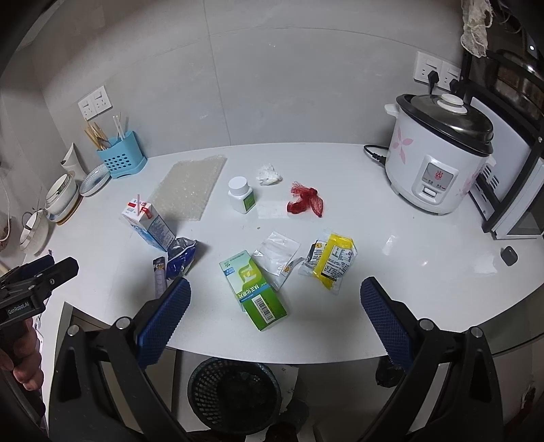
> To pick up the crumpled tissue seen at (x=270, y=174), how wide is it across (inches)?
I'd estimate 1.9 inches.
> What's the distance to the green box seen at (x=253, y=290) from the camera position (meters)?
About 0.282 meters.
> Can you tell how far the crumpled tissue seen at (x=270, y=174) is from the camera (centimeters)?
Approximately 46.9 centimeters.
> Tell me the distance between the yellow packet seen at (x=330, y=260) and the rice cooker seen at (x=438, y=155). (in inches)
Around 10.9 inches.
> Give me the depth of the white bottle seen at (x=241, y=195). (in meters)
Looks like 0.397 meters.
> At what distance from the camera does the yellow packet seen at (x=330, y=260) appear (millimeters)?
Roughly 325 millimeters from the viewpoint.
